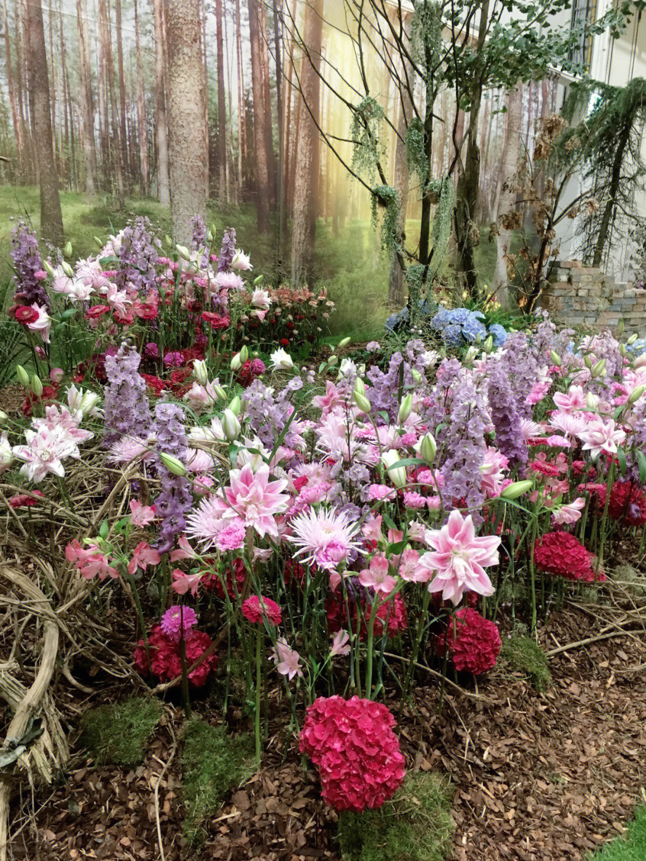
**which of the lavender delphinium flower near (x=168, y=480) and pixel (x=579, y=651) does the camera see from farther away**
That's pixel (x=579, y=651).

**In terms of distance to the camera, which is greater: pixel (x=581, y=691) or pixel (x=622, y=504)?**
Pixel (x=622, y=504), it's more distant.

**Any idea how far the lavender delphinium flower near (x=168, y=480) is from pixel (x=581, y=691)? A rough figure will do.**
I get 1.4 m.

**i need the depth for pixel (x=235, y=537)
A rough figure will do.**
That's 1.6 m.

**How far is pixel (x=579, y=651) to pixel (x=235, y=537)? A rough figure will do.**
About 1.4 m, straight-line.

